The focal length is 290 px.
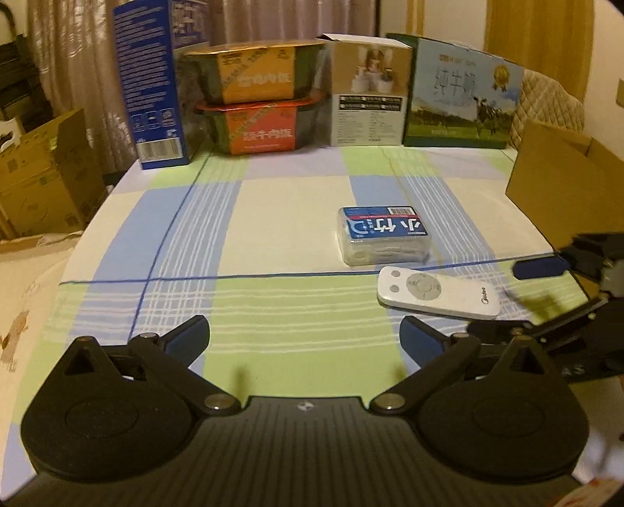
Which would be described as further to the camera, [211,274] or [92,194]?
[92,194]

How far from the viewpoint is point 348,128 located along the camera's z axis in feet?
1.44

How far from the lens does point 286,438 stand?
0.05m

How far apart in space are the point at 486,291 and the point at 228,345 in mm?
223

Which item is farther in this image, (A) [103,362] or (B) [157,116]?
(B) [157,116]

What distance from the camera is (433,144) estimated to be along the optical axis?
1.541 ft

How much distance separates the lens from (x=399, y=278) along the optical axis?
23.8cm

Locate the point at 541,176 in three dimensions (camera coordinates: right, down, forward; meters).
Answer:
(0.311, -0.092, 0.279)

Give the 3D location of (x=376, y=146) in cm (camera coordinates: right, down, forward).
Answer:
(12.0, -16.8, 46.0)

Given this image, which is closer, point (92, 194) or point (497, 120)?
point (497, 120)

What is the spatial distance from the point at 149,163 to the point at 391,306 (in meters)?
0.41

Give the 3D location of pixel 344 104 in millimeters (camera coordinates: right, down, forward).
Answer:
(61, -220, 409)

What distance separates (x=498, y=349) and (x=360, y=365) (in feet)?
0.40

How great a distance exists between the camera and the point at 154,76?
0.32m

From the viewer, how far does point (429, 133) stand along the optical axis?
45.4 centimetres

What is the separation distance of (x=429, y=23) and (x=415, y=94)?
57.0cm

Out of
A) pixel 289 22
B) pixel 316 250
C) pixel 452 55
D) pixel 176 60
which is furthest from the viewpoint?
pixel 289 22

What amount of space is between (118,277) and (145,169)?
23.8 centimetres

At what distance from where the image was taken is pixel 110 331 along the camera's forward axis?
0.20 meters

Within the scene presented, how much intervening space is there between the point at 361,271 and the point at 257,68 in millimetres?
290

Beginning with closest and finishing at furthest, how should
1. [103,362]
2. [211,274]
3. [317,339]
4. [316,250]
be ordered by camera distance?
1. [103,362]
2. [317,339]
3. [211,274]
4. [316,250]

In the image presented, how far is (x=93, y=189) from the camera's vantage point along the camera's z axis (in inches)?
35.05

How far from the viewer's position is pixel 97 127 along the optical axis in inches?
46.71
